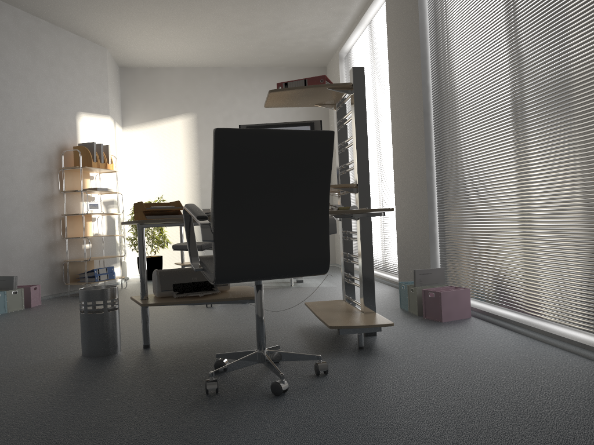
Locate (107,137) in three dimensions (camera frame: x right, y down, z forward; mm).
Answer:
(-2377, -1071, 6437)

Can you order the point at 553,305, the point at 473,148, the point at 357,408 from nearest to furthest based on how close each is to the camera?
the point at 357,408 → the point at 553,305 → the point at 473,148

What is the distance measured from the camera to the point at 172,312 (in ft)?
13.7

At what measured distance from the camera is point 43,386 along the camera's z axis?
2303 millimetres

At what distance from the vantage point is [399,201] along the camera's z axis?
4820 millimetres

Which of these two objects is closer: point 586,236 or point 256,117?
point 586,236

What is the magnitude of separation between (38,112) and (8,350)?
322cm

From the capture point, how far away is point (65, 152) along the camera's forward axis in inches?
218

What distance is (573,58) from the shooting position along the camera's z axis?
248cm

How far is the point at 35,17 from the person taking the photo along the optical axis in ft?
17.8

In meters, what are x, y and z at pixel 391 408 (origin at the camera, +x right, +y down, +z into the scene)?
(0.34, 0.67, 1.85)

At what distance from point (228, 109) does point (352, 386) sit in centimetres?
601

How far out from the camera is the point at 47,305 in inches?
192

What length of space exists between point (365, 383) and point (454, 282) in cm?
198

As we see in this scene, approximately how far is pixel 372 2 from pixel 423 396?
452 cm

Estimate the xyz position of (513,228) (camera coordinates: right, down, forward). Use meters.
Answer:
(1.29, 0.04, 3.07)

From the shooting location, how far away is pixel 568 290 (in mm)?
2596

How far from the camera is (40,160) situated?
5.42 meters

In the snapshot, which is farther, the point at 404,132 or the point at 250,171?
the point at 404,132

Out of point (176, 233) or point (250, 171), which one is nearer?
point (250, 171)

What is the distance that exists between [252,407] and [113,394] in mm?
639

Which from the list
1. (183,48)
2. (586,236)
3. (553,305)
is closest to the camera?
(586,236)

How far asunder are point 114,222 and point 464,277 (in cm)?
450
